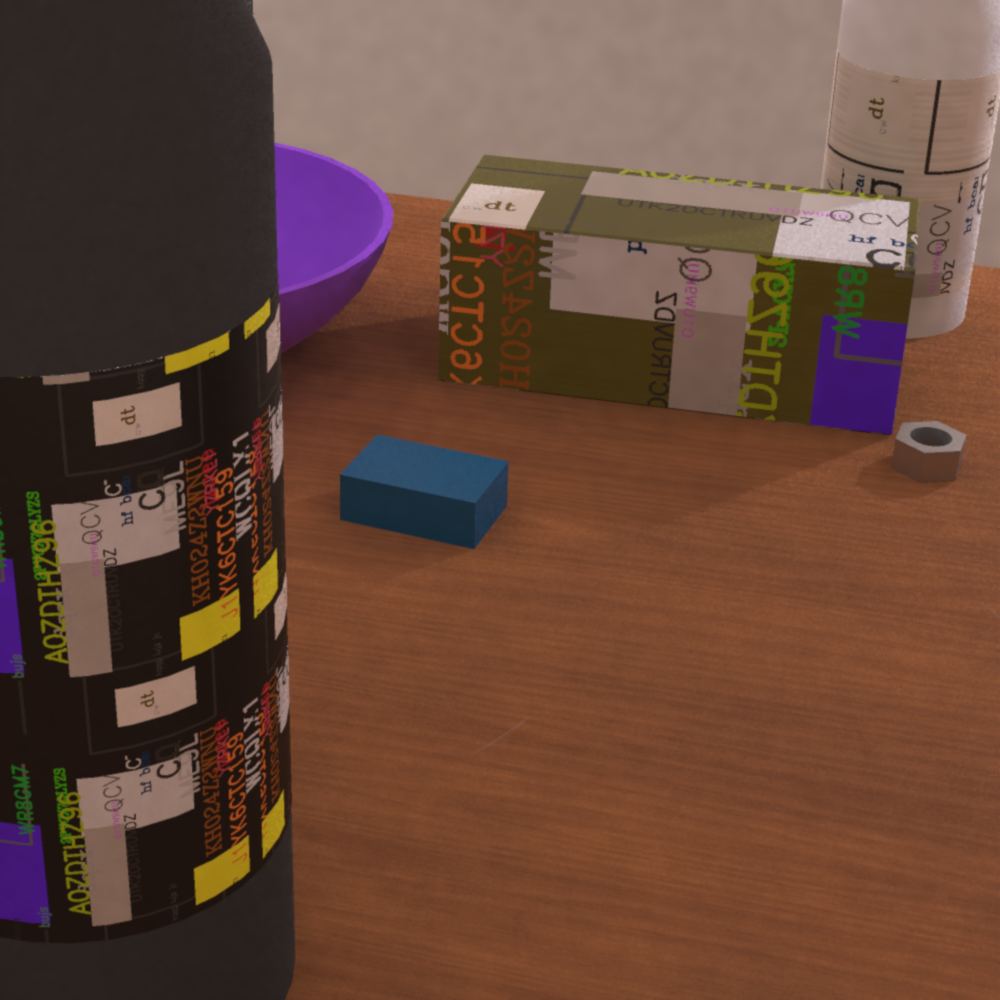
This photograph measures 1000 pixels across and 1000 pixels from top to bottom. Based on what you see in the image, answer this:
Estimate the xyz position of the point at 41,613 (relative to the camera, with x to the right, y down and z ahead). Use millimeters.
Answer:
(-73, 18, 315)

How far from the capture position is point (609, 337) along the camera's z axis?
0.618 m

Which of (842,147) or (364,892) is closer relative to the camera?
(364,892)

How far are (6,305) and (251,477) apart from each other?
0.056m

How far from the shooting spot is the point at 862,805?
1.491ft

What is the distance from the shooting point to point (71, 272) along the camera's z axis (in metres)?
0.289

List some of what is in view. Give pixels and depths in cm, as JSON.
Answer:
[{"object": "box", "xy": [678, 292], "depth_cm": 60.6}]

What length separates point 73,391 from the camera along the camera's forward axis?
29.8 centimetres

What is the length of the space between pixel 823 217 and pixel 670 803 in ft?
0.781

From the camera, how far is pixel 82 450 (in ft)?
0.994

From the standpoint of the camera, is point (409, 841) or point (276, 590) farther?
point (409, 841)

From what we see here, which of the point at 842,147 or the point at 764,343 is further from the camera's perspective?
the point at 842,147

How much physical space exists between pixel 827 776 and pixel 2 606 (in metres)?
0.220

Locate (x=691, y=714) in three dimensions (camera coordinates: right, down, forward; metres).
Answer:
(0.046, 0.052, 0.483)

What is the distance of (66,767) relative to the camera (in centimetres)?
33.1

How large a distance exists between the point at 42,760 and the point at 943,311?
42.9cm

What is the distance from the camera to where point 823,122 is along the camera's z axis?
102.1cm

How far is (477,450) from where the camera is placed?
1.963 feet
